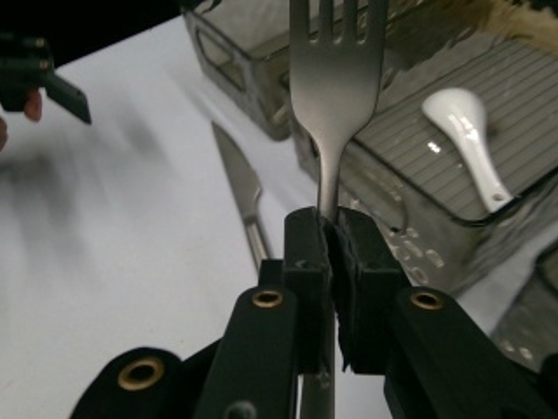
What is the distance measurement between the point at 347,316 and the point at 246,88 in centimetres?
25.4

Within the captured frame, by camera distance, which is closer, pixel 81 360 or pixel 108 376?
pixel 108 376

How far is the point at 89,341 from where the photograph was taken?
0.779ft

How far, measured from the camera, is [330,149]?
10.3 cm

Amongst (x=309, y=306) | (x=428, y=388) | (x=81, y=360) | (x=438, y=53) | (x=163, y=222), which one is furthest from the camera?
(x=438, y=53)

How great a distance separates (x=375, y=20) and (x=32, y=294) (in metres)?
0.285

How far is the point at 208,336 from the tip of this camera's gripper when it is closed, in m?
0.141

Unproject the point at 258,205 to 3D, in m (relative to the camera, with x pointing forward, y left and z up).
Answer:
(0.278, 0.014, 0.003)

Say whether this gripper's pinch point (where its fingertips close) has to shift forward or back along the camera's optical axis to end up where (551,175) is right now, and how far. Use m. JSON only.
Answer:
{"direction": "forward", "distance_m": 0.045}

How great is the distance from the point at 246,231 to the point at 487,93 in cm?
22.6

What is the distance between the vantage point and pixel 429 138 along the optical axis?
0.284 meters

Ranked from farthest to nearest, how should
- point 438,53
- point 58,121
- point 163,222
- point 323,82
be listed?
point 58,121, point 438,53, point 163,222, point 323,82

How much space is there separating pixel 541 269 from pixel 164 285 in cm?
20.9

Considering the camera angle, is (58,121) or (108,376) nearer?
(108,376)

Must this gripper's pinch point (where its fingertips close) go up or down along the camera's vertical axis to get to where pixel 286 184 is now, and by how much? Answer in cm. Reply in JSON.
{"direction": "up", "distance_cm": 2.6}

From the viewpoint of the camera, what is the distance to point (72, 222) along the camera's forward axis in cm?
30.6

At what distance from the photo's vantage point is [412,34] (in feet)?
0.938

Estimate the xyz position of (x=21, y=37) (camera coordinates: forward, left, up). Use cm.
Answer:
(27.9, 18.7, 12.5)

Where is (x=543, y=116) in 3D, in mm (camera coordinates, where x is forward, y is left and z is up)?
(279, -199, 70)

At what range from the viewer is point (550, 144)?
0.261 m

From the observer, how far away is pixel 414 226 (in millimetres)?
186

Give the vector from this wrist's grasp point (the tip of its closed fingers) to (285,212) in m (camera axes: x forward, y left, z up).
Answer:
(0.157, 0.007, 0.005)

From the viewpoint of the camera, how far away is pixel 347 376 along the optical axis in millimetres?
194

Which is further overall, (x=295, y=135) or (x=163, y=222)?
(x=163, y=222)

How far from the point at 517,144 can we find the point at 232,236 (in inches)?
8.38

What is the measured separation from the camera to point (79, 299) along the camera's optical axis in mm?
259

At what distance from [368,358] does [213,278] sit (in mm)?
184
